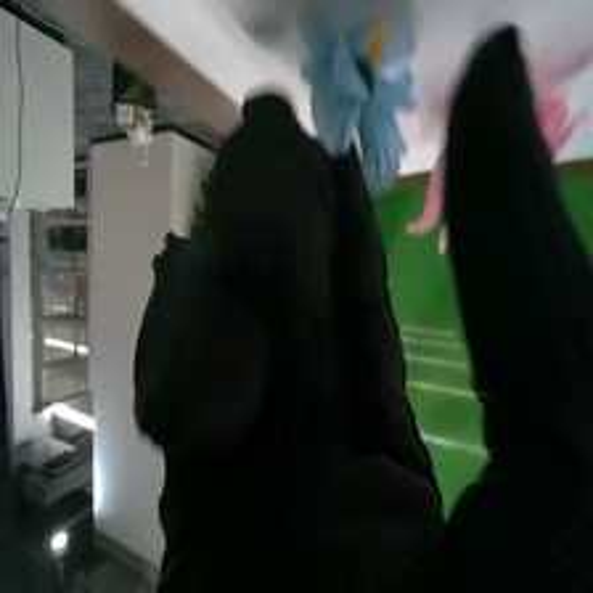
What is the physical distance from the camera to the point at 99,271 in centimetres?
271.9

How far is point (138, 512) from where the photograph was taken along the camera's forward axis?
2608mm

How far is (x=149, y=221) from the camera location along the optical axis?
2539mm

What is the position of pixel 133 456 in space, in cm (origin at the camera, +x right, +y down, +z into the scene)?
(-146.1, 80.6, 261.9)

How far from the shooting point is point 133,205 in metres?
2.588

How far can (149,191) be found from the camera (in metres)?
2.536

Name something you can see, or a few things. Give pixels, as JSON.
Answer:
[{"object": "blue flower", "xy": [358, 99]}]

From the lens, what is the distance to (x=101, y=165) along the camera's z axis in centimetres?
269.1

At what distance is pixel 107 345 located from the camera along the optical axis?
2.700 meters

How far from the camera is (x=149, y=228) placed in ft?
8.334

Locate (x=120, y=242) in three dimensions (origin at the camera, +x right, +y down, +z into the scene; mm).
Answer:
(-1589, -261, 2639)
